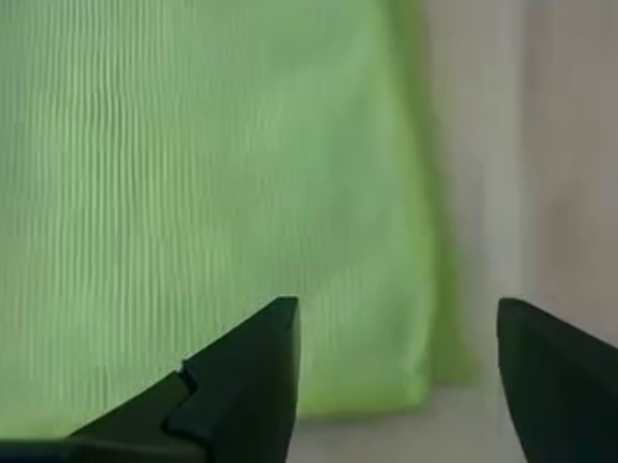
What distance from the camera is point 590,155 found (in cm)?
14.7

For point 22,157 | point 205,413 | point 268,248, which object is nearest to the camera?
point 205,413

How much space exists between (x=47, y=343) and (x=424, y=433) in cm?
9.7

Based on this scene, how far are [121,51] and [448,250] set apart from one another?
0.117 m

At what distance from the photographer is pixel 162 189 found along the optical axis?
16.3 centimetres

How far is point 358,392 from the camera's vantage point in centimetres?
13.7

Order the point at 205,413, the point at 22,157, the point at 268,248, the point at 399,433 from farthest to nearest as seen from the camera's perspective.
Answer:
the point at 22,157 → the point at 268,248 → the point at 399,433 → the point at 205,413

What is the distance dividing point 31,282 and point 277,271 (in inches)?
2.63

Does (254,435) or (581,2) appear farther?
(581,2)

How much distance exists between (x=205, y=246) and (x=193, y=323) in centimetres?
2.0

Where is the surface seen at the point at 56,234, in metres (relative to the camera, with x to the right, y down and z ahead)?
(-0.069, 0.001, 0.164)

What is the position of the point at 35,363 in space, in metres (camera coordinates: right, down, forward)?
(-0.069, 0.034, 0.152)

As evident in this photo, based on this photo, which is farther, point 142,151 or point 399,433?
point 142,151

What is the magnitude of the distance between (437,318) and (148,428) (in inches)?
3.60

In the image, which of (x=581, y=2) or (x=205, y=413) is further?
(x=581, y=2)

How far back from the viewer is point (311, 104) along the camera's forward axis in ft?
0.541

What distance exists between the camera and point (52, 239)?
163 mm

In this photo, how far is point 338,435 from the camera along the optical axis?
0.442 ft

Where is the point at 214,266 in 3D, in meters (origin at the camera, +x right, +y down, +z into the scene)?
(-0.024, 0.009, 0.154)

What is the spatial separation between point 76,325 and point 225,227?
0.150ft

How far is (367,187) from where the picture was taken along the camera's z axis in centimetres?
15.4

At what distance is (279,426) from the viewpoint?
0.292ft

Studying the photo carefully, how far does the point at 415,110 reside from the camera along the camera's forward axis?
0.159m
